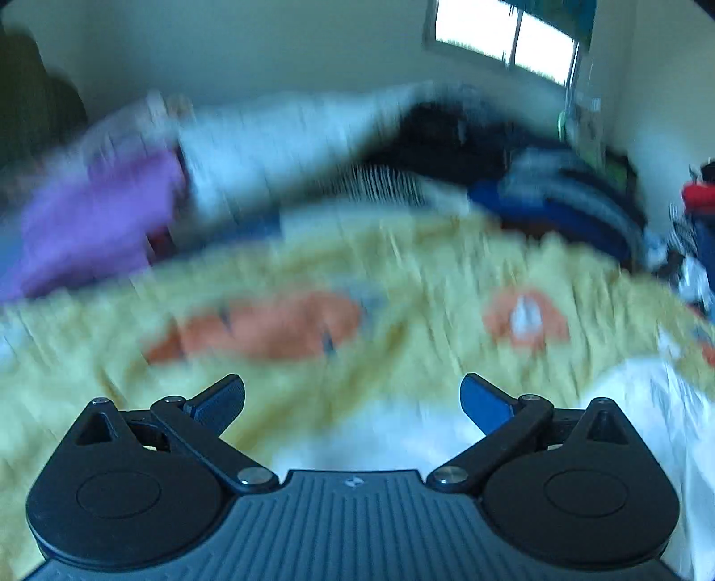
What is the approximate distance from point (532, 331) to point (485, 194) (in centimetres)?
32.2

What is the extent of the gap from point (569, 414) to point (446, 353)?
0.184 meters

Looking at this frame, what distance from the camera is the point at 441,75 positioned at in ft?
4.711

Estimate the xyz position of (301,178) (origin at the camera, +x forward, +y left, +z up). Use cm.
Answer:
(49.3, 8.0, 18.4)

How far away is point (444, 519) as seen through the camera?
4.5 cm

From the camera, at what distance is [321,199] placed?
53.2cm

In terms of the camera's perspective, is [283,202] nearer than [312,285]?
No

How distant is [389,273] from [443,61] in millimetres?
1647

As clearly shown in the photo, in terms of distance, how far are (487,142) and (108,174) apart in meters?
0.678

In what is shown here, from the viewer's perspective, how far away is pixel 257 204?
1.471 feet

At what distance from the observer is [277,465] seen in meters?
0.178

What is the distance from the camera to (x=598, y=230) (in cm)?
38.3

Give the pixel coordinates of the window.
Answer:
(505, 35)

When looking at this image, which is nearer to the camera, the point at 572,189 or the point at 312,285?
the point at 312,285

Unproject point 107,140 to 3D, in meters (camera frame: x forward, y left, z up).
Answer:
(0.491, 0.504, 0.323)

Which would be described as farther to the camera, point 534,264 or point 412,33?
point 412,33

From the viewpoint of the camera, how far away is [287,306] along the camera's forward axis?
0.294 m

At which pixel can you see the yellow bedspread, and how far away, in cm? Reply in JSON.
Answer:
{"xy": [357, 277], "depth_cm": 34.2}

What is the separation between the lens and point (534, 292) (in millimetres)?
307
